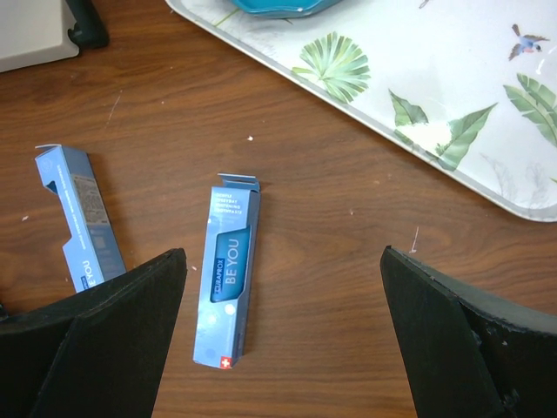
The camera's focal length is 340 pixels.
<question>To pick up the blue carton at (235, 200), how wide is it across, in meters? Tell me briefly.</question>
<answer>Around 0.044 metres across.</answer>
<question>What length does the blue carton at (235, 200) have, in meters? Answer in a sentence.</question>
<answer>It comes to about 0.172 metres.</answer>
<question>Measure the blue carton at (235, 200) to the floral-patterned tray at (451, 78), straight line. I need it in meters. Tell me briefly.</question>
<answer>Somewhere around 0.217 metres.</answer>
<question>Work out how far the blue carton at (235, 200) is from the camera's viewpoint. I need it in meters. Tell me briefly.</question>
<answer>About 0.301 metres.</answer>
